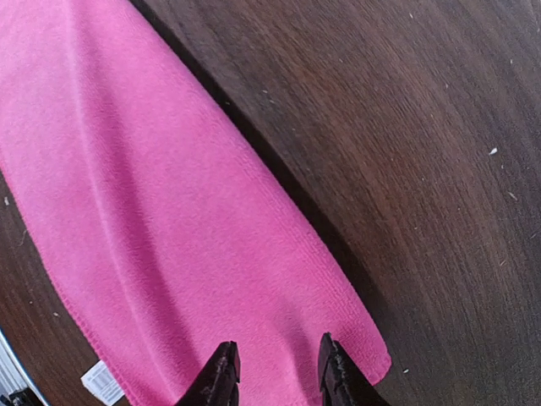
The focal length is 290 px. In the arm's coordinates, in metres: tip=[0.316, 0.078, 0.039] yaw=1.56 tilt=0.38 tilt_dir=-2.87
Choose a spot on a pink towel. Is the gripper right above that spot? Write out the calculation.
Pink towel: pixel (177, 251)
Going straight down, the gripper lands at: (284, 328)
Gap right in the image ≈ -0.046 m
Gap up in the image ≈ 0.033 m
Image right, in the arm's axes = (cos(yaw), sin(yaw)) = (cos(1.56), sin(1.56)) = (0.011, 1.000)
Image up, in the arm's axes = (-sin(yaw), cos(yaw)) = (-1.000, 0.011)
Move = gap right × image right + gap up × image up = -0.046 × (0.011, 1.000) + 0.033 × (-1.000, 0.011) = (-0.034, -0.046) m
New position = tip + move = (0.316, 0.078) + (-0.034, -0.046) = (0.282, 0.032) m
Length of the move = √((-0.034)² + (-0.046)²) = 0.057 m
Lined up (within 0.02 m)? 0.057 ≥ 0.02, so no
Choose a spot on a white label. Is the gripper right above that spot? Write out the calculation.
White label: pixel (98, 380)
Going straight down, the gripper lands at: (284, 328)
Gap right in the image ≈ -0.111 m
Gap up in the image ≈ -0.051 m
Image right, in the arm's axes = (cos(yaw), sin(yaw)) = (cos(1.56), sin(1.56)) = (0.011, 1.000)
Image up, in the arm's axes = (-sin(yaw), cos(yaw)) = (-1.000, 0.011)
Move = gap right × image right + gap up × image up = -0.111 × (0.011, 1.000) + (-0.051) × (-1.000, 0.011) = (0.050, -0.112) m
New position = tip + move = (0.316, 0.078) + (0.050, -0.112) = (0.366, -0.034) m
Length of the move = √(0.050² + (-0.112)²) = 0.123 m
Lined up (within 0.02 m)? 0.123 ≥ 0.02, so no
